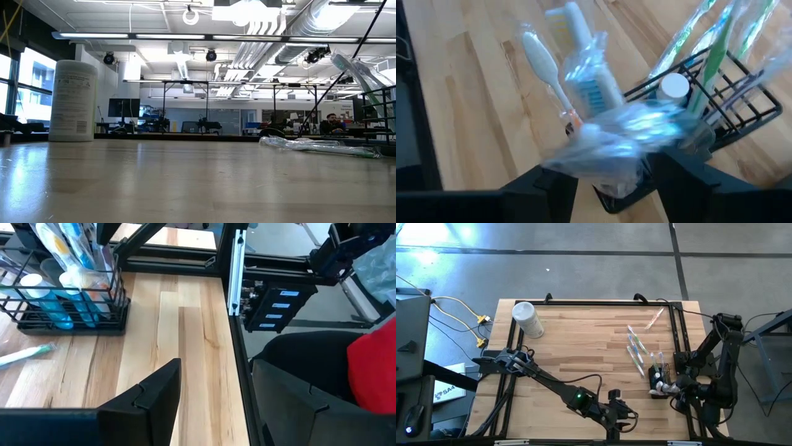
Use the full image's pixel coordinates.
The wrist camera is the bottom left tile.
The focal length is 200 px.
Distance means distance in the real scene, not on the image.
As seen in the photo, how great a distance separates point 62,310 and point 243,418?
0.970 ft

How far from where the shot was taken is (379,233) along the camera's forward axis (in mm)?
353

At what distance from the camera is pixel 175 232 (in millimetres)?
508

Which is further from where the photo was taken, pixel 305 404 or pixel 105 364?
pixel 105 364

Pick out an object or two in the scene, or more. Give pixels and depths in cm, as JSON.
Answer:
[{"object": "holder", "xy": [68, 303], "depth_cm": 27.0}]

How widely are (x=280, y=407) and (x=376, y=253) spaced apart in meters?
2.534

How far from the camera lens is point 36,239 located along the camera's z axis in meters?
0.344

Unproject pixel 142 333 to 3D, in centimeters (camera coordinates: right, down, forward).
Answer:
(-9.5, -0.5, 33.7)

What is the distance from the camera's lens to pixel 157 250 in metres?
0.427

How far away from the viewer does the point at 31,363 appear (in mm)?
284

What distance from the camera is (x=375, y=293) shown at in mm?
1784

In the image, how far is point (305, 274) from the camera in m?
0.464

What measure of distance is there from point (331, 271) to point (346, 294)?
6.271 ft

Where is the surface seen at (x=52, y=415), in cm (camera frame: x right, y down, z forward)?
(-2.6, 1.4, 3.5)

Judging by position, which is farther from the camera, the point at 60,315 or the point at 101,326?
the point at 101,326

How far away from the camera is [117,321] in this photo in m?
0.311

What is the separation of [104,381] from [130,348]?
61 mm

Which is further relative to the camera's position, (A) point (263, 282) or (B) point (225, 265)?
(A) point (263, 282)
